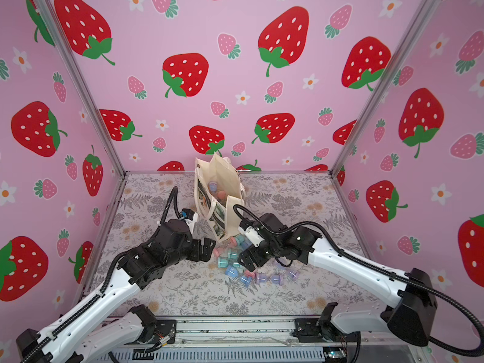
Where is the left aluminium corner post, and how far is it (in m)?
(70, 58), 0.799 m
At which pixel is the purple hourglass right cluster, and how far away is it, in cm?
(297, 277), 85.8 cm
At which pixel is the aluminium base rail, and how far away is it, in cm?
(300, 338), 73.5 cm
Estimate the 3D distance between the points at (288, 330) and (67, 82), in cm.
119.8
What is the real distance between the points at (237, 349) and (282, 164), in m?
0.898
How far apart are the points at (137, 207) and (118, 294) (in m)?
0.679
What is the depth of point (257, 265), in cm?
67.9
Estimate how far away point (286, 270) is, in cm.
87.3
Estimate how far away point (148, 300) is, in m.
0.822
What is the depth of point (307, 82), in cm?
90.6
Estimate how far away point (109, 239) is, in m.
0.983
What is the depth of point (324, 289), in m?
0.846
